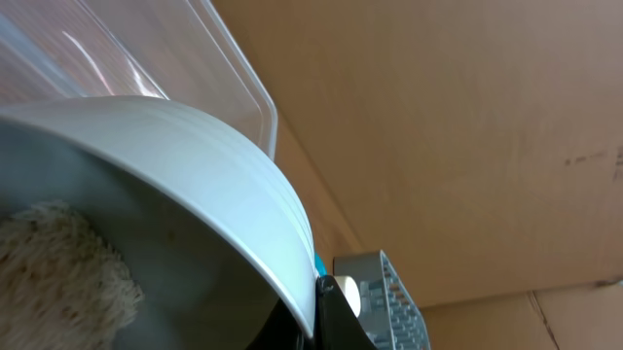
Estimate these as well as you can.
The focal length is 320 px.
- Check: the surface at column 449, row 222 nearer than 0.4 m to camera?
A. No
B. Yes
- A.
- closer to camera: the surface at column 576, row 306 or the surface at column 340, row 264?
A. the surface at column 576, row 306
B. the surface at column 340, row 264
- B.
- Tell me how far into the scene the surface at column 479, row 183 sits, measured from the camera.
A. 0.76 m
B. 1.18 m
C. 1.84 m
- A.
- Find the depth of the surface at column 396, row 243.
A. 4.76 m
B. 0.94 m
C. 1.61 m
D. 2.77 m
- B.
- Let me know the depth of the surface at column 594, row 175.
A. 0.17 m
B. 0.35 m
C. 0.08 m
D. 0.73 m
- D.
- What distance separates the surface at column 504, row 125 from the camera?
A. 1.36 m
B. 0.65 m
C. 2.85 m
D. 0.31 m
- B.
